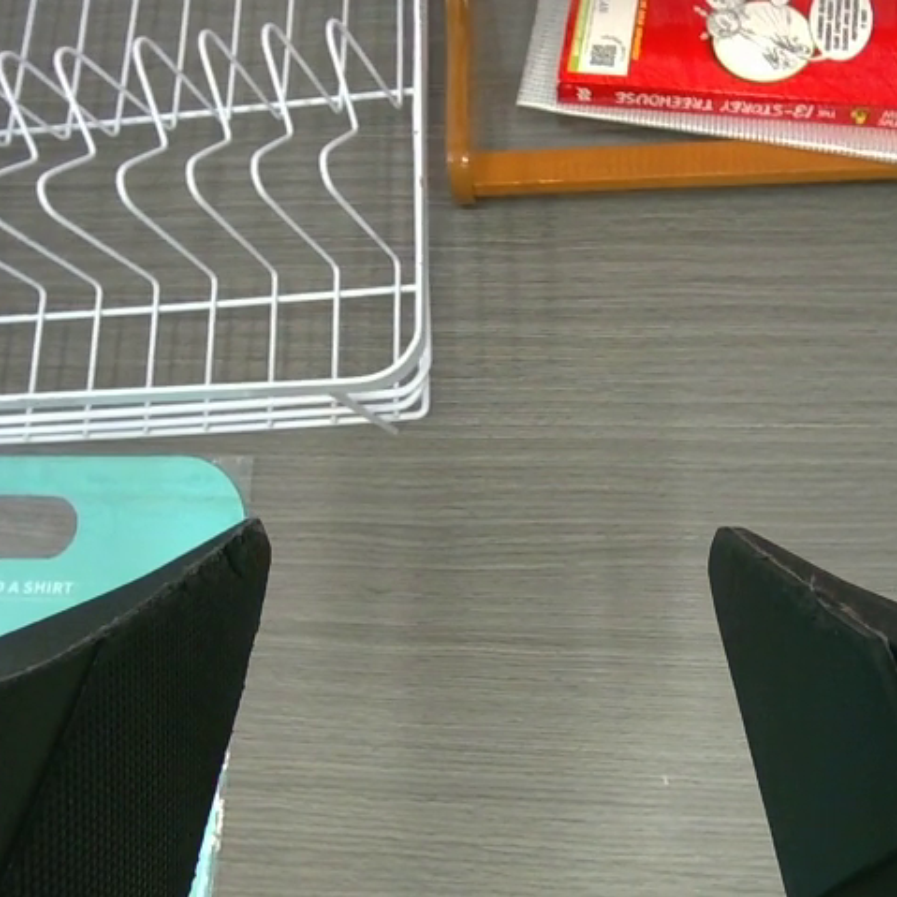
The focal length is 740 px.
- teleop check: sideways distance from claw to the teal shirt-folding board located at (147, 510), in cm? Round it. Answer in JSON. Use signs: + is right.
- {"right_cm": -17}
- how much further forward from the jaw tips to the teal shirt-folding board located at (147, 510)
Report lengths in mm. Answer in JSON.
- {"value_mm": 122}
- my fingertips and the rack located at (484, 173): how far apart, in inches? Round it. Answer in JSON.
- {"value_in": 10}
